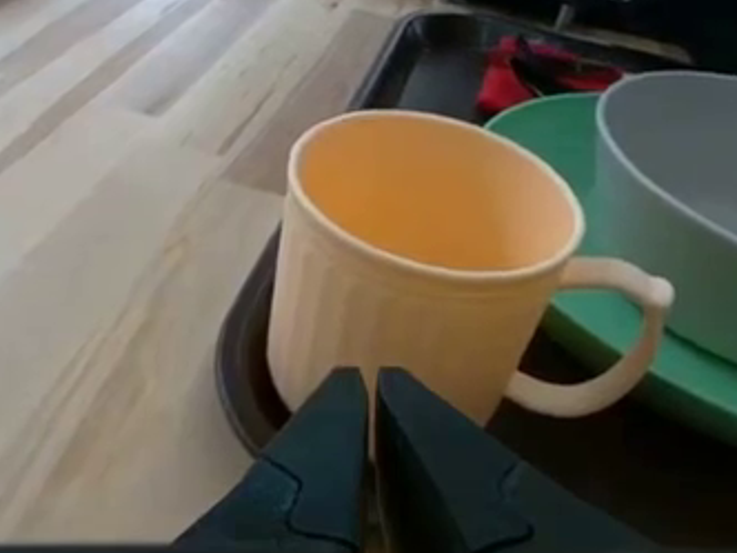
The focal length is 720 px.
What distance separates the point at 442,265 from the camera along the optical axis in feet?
0.859

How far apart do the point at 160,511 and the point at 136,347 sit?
7.1 centimetres

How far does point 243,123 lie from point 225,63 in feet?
0.265

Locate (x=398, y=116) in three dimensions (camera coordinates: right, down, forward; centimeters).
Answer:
(0.9, -5.3, 23.9)

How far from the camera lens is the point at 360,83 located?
47.9 centimetres

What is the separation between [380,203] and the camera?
0.820 ft

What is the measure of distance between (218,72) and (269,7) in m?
0.135

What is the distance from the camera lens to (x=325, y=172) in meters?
0.229

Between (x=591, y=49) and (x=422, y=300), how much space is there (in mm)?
425

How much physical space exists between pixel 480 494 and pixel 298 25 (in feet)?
1.719

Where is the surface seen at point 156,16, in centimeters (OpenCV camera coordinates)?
(-15.4, -18.8, 51.1)

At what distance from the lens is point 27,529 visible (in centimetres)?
20.3

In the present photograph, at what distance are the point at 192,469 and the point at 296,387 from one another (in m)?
0.043

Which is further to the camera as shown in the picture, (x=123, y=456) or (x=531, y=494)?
(x=123, y=456)

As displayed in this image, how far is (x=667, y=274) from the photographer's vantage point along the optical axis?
0.286 metres

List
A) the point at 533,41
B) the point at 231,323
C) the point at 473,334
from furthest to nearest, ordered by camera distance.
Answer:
the point at 533,41 → the point at 231,323 → the point at 473,334

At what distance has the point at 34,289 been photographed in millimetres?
278

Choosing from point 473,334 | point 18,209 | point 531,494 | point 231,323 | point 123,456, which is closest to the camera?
point 531,494

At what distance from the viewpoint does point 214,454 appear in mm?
236

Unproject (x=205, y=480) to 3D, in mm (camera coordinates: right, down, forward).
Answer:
(-53, 66, 227)

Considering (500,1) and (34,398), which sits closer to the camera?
(34,398)

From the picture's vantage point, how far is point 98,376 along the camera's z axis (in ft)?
0.826

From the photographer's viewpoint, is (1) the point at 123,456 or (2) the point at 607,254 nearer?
(1) the point at 123,456
